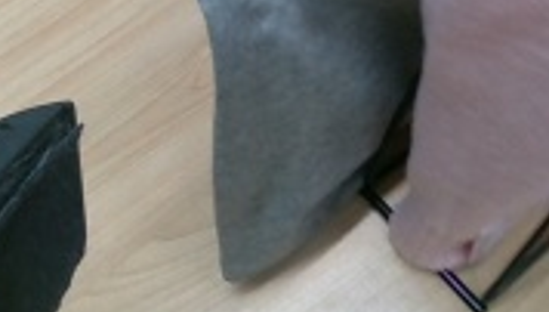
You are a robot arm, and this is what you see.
Operator: If I drew a straight line from the point at (x=223, y=236) to the point at (x=97, y=152), how long would it be in inches? A rough figure will do. Just the number.
Robot: 4
Operator: How far back from the lens is the point at (x=168, y=196) in inches? A rough figure will do. Just the number.
Robot: 11
Operator: How far does the point at (x=97, y=152) lie from the point of view of this shot in inches? A rough figure will do. Just the number.
Robot: 12
Operator: How far does the point at (x=26, y=100) sit from the point at (x=168, y=196) in inches? A rough figure will do. Just the number.
Robot: 4
Operator: Tell me the distance between the point at (x=427, y=279) and the point at (x=226, y=84). (Unit: inches) A rough figure will do. Just the number.
Robot: 5
Operator: I want to know how far the point at (x=26, y=100) is from the camera. (Unit: inches) A rough figure will do. Just the number.
Robot: 13
